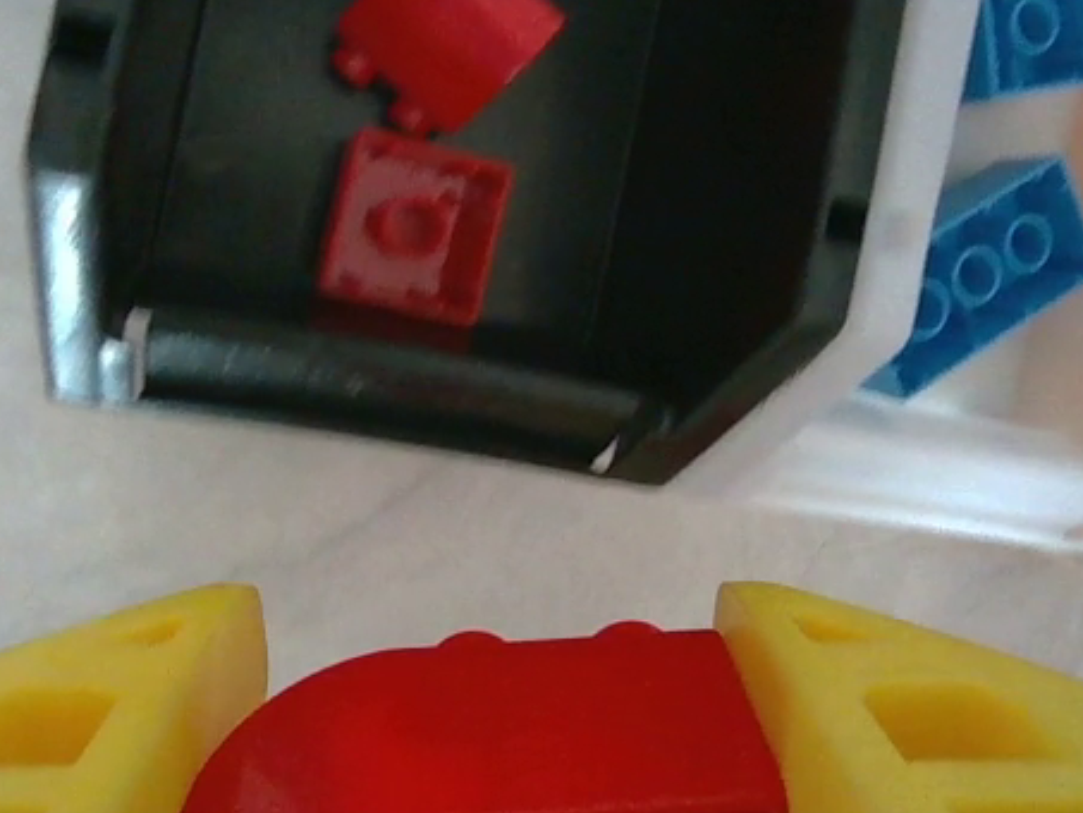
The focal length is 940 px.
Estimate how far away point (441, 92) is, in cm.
18.5
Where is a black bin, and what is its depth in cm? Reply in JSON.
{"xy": [374, 379], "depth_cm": 16.6}
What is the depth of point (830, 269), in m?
0.15
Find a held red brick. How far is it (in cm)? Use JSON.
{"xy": [488, 754], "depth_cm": 7.0}
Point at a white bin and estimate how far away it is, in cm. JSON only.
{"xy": [924, 472], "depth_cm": 19.5}
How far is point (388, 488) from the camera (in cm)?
21.1
